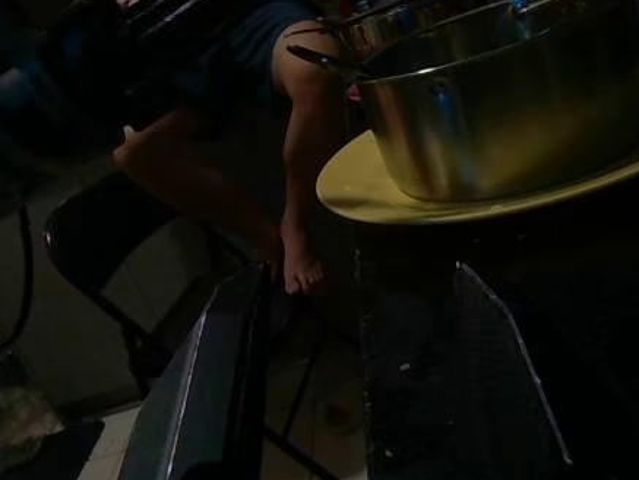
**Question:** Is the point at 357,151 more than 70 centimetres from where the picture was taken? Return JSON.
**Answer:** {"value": false}

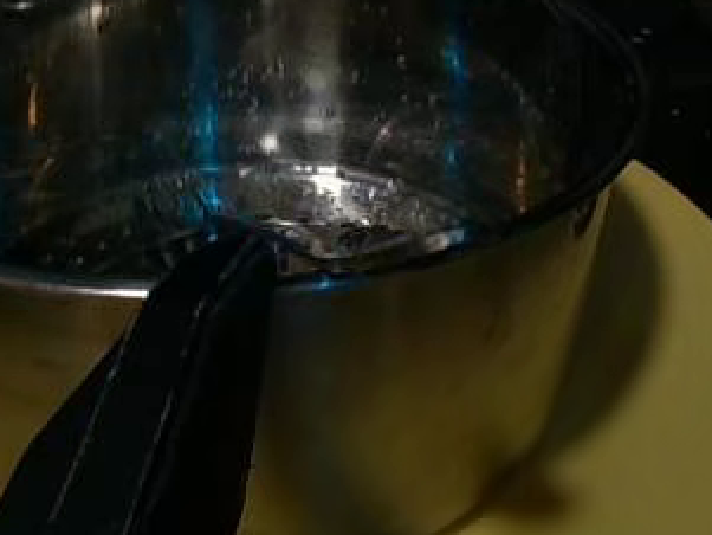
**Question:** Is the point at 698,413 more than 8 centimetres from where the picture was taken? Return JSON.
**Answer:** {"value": true}

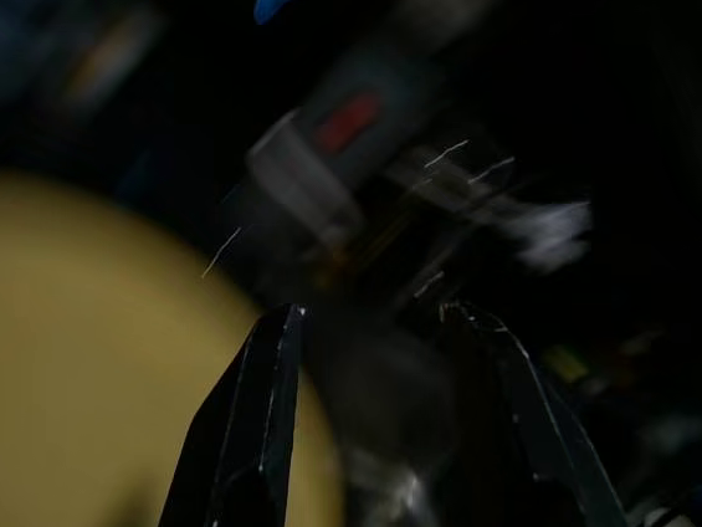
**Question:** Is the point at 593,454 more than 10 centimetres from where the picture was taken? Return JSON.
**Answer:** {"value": false}

